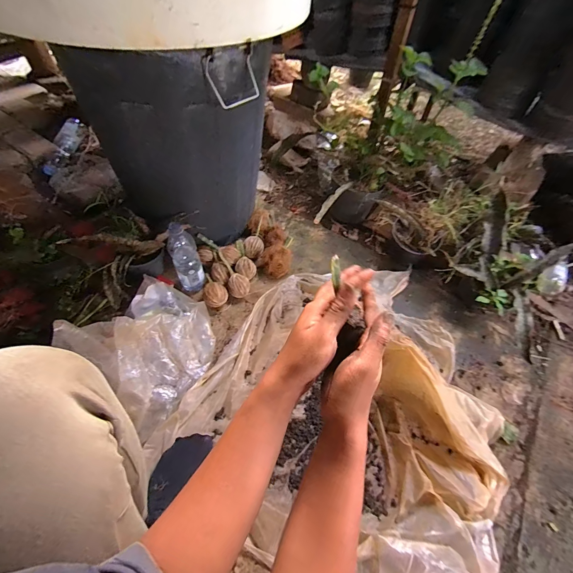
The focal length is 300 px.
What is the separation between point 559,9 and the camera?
788mm

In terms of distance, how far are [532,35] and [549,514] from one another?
1203mm

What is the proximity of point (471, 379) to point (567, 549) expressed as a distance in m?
0.341

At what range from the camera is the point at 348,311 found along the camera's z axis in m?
0.321

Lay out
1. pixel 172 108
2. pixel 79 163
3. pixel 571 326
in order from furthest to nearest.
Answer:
pixel 79 163, pixel 571 326, pixel 172 108

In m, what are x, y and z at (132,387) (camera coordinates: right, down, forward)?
(-0.319, 0.209, 0.625)

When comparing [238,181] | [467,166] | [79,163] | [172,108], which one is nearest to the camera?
[172,108]

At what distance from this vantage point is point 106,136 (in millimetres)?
692

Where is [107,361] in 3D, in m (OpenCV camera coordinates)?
(-0.357, 0.149, 0.602)

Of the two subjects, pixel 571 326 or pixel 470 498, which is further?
pixel 571 326

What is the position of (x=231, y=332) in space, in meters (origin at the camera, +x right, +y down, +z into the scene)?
(-0.146, 0.121, 0.798)

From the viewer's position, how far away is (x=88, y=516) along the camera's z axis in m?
0.257

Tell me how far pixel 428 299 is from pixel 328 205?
1.393 feet

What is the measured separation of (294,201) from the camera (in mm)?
1188

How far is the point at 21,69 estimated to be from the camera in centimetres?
144.8

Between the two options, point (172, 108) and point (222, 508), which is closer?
point (222, 508)

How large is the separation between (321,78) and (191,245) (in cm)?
76.1

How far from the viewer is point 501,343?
0.846m

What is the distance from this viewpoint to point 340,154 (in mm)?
1021

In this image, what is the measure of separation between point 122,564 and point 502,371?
893 millimetres

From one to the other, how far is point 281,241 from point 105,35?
59.2cm

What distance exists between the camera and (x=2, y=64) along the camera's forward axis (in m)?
1.426

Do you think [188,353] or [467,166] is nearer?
[188,353]
